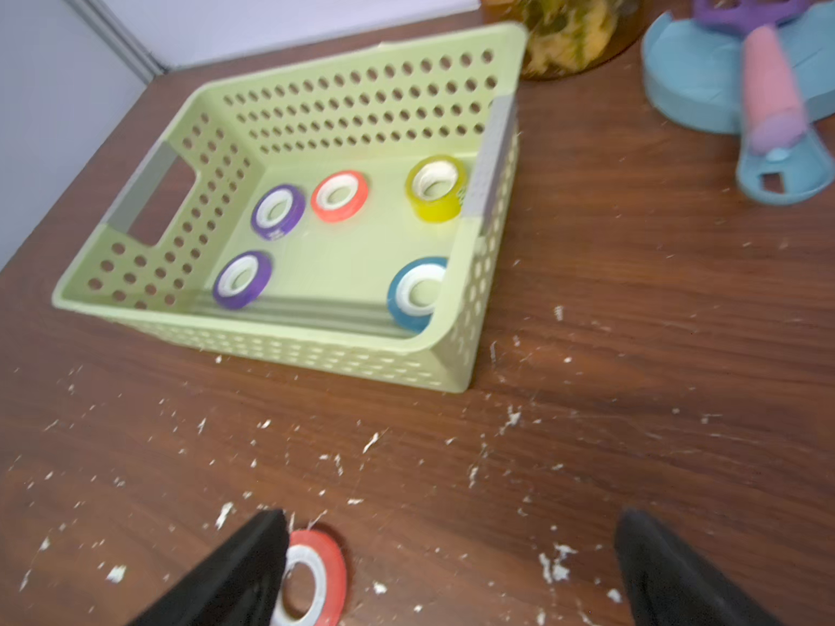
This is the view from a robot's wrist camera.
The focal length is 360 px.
* **tool tip to the blue tape roll at column 411, row 316:** 17.2cm
* **fingertip approach distance the yellow roll at column 439, row 172:** 25.6cm
* **vertical aim offset for the yellow roll at column 439, row 172, gripper frame:** Up by 6.1cm
* **side offset from the jaws to the yellow roll at column 439, row 172:** Left by 0.3cm
